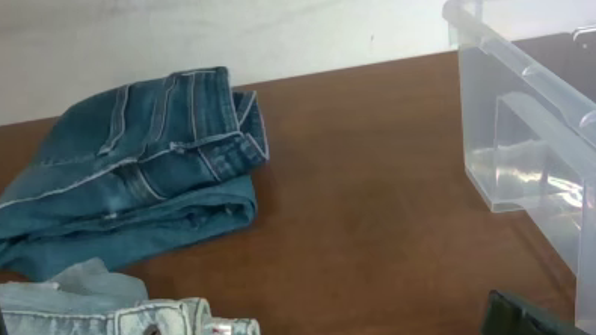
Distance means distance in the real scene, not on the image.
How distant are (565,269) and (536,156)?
74mm

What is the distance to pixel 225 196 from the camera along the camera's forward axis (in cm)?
36.4

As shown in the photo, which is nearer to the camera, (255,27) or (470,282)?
(470,282)

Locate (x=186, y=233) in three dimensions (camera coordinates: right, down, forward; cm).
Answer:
(-8.5, 5.0, 36.7)

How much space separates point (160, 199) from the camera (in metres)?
0.360

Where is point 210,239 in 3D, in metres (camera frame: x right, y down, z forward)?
(-0.068, 0.055, 0.377)

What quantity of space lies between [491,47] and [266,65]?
14.77 inches

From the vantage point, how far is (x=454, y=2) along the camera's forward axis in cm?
35.3

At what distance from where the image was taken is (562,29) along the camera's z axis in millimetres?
376

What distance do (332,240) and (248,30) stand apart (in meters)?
0.330

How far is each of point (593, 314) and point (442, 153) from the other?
0.670 ft

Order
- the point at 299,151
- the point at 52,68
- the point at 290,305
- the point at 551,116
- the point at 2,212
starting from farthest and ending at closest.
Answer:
the point at 52,68 > the point at 299,151 > the point at 2,212 > the point at 290,305 > the point at 551,116

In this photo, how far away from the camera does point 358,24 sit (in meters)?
0.606

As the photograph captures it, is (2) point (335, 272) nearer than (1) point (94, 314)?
No

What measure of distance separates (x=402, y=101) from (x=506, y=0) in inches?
7.36

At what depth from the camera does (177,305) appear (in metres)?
0.249

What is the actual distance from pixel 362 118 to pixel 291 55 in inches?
6.17

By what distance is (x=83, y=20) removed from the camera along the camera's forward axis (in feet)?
1.840

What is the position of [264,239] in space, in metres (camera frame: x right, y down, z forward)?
(-0.026, 0.054, 0.372)

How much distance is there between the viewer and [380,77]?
59.6 centimetres

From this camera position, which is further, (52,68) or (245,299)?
(52,68)

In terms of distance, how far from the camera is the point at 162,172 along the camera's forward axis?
1.180 feet

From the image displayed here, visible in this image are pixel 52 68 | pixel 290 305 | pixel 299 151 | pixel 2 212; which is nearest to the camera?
pixel 290 305
